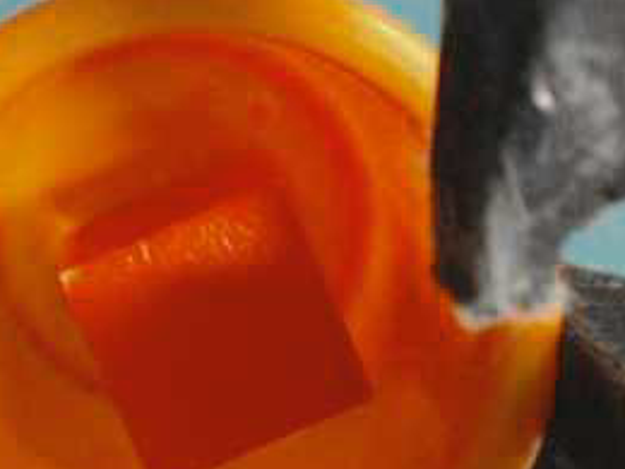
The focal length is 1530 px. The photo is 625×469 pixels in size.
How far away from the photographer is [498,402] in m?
0.121

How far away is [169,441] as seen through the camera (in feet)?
0.372

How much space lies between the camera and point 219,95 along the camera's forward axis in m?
0.124

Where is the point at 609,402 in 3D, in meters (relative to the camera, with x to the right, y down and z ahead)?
(0.022, 0.012, 0.115)

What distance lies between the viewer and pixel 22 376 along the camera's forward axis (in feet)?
0.416

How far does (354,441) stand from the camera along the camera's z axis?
0.126 metres

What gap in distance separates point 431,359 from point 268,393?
0.017 meters

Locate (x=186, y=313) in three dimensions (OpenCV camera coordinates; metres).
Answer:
(-0.009, 0.006, 0.113)

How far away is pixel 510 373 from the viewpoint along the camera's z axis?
0.121 metres

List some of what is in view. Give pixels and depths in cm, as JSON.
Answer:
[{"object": "block", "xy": [217, 335], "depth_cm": 11.4}]

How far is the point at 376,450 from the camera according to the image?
4.94 inches

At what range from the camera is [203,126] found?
12.3 cm
